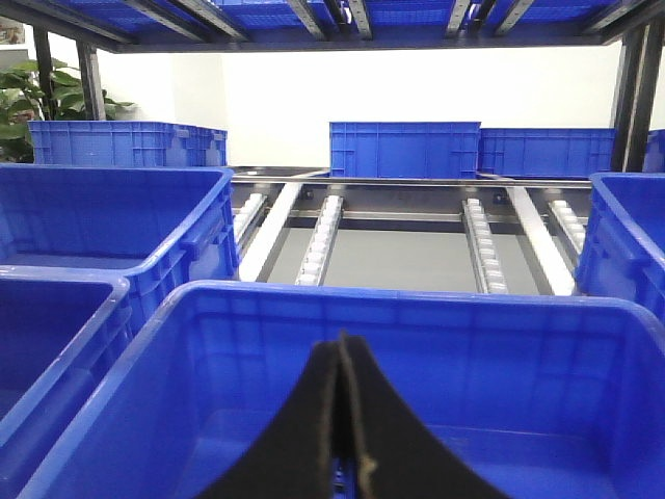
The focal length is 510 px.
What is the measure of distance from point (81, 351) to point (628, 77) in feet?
6.233

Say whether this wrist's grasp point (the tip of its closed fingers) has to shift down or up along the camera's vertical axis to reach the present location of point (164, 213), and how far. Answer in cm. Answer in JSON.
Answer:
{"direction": "up", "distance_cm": 7.1}

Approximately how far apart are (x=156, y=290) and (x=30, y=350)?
157 mm

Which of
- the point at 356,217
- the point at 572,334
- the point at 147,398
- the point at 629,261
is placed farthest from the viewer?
the point at 356,217

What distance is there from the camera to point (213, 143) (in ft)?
6.328

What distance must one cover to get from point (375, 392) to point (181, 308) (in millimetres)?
424

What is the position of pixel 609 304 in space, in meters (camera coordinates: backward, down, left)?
(-0.453, 0.058, -0.246)

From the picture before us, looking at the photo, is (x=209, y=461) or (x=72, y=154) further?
(x=72, y=154)

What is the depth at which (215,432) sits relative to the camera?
53.7 cm

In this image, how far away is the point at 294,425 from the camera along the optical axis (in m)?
0.079

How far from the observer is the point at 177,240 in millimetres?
595

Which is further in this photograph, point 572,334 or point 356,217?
point 356,217

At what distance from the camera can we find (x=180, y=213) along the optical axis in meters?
0.835

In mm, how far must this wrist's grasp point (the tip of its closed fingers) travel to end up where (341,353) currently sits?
14

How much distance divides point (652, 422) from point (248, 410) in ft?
1.235

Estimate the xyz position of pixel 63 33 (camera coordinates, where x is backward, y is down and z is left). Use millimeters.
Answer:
(-1735, -685, 892)

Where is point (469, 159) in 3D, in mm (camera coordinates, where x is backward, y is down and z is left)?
(-1472, -224, -401)

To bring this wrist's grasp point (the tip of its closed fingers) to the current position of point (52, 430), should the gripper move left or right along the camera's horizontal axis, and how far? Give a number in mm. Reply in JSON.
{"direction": "left", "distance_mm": 208}

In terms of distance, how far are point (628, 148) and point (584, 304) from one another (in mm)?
1579

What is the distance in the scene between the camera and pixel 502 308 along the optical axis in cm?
46.2

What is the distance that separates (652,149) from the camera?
1.805 metres

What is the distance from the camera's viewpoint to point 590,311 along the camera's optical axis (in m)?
0.454

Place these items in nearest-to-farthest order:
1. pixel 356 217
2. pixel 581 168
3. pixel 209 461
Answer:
1. pixel 209 461
2. pixel 356 217
3. pixel 581 168

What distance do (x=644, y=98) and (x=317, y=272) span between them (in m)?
1.481

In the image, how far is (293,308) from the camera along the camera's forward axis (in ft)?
1.611

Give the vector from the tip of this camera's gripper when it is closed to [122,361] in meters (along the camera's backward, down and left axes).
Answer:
(-0.289, 0.065, 0.166)

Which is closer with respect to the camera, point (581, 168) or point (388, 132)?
point (388, 132)
